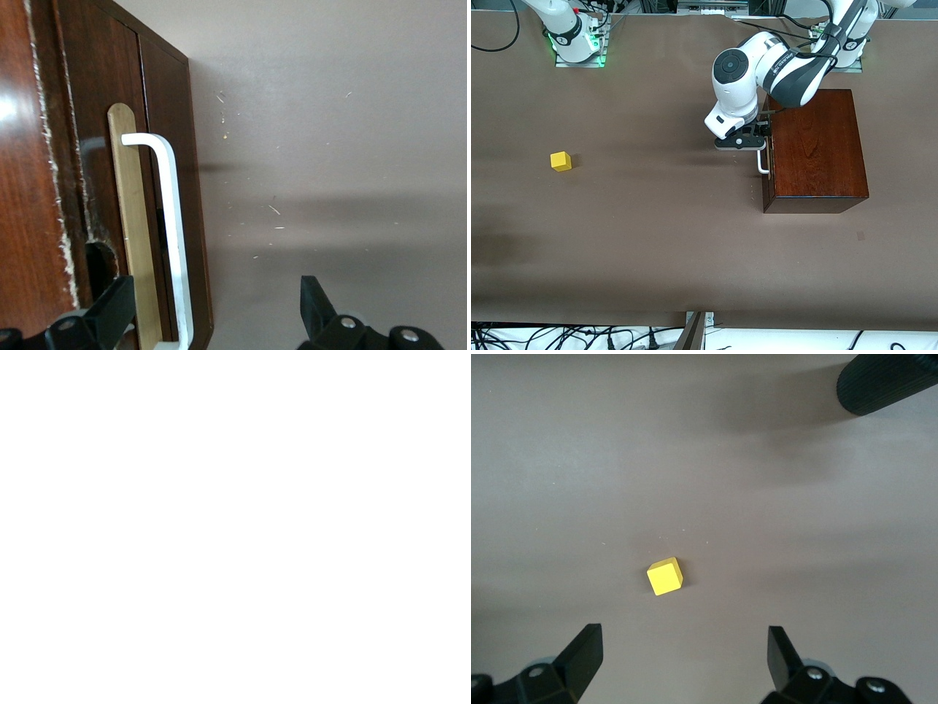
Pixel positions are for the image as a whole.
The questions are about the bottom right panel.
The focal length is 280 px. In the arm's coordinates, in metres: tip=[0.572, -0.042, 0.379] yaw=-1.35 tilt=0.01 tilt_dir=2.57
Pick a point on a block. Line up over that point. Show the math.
Block: at (665, 576)
Where the gripper would land: (700, 535)
Gap right in the image ≈ -0.062 m
Gap up in the image ≈ -0.063 m
Image right, in the arm's axes = (cos(yaw), sin(yaw)) = (cos(-1.35), sin(-1.35)) = (0.219, -0.976)
Image up, in the arm's axes = (-sin(yaw), cos(yaw)) = (0.976, 0.219)
Move = gap right × image right + gap up × image up = -0.062 × (0.219, -0.976) + (-0.063) × (0.976, 0.219) = (-0.075, 0.047) m
Goal = tip + move = (0.572, -0.042) + (-0.075, 0.047) = (0.497, 0.005) m
Length of the move = √((-0.075)² + 0.047²) = 0.089 m
Already lined up (within 0.02 m)? 0.089 ≥ 0.02, so no
